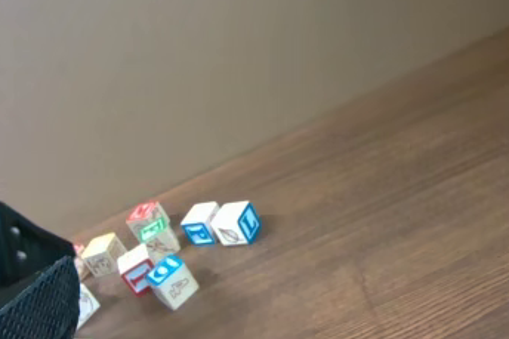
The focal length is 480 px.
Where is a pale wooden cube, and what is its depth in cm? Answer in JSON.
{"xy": [172, 282], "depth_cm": 41.0}
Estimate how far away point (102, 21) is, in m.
0.558
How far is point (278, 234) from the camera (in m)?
0.454
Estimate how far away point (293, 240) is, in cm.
43.6
